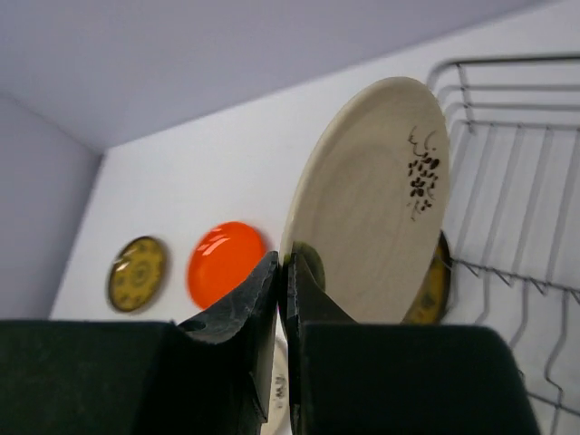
distance camera to the cream sprigged plate at (372, 199) (millimeters):
181
point (497, 218) z-depth (millimeters):
423
depth to point (554, 302) (millimeters):
365
point (201, 80) z-depth (millimeters):
722
